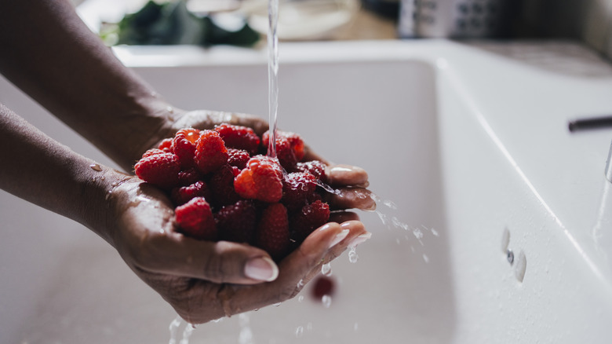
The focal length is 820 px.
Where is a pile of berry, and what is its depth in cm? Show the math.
Position in the image: (239, 186)
Endpoints: (140, 159), (329, 211)
Apparent span = sqrt((329 - 140)**2 + (211 - 159)**2) = 196 px
Physical span ~ 11.5 cm
Depth = focal length * physical span / apparent span = 820 * 11.5 / 196 = 48.1 cm
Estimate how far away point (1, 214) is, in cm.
62.7
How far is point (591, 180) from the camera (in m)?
0.508
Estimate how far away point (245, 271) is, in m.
0.427
